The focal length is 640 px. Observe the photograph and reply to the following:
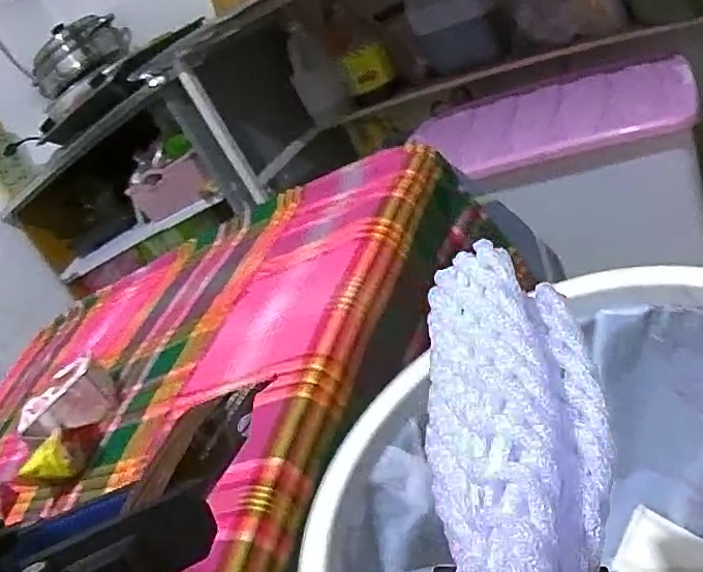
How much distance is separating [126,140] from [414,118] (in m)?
0.686

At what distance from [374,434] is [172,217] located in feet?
3.821

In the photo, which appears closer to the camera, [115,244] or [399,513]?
[399,513]

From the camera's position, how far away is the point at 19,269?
1.549 meters

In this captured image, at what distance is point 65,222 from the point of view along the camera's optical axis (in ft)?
5.344

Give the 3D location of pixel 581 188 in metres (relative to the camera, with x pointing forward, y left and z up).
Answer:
(0.913, -0.336, 0.156)

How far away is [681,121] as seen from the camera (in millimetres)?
785

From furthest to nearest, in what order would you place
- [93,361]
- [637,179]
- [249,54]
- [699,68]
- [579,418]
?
[249,54] > [699,68] > [637,179] > [93,361] > [579,418]

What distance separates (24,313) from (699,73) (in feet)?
5.598

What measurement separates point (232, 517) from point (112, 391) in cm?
22.1

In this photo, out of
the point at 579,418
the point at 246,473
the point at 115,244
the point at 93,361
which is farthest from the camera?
the point at 115,244

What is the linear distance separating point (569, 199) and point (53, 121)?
1.152 metres

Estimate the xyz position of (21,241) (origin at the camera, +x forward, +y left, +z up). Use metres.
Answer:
(1.558, 0.898, 0.165)

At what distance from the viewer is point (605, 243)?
3.154 ft

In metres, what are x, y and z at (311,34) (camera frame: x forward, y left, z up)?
(1.324, 0.112, 0.550)

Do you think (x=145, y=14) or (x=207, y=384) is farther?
(x=145, y=14)

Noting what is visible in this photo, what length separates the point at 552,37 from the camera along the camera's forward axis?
3.646 ft

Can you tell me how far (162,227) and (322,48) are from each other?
506 millimetres

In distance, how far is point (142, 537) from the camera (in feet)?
0.462

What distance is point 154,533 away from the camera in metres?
0.143

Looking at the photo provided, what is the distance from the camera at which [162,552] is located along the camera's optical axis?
14.4cm

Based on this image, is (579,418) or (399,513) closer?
(579,418)

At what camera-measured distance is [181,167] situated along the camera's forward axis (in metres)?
1.245
